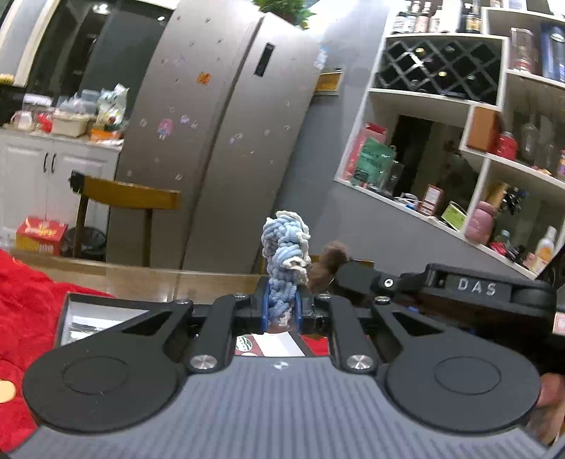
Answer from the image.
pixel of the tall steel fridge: x=225, y=141
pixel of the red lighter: no red lighter visible
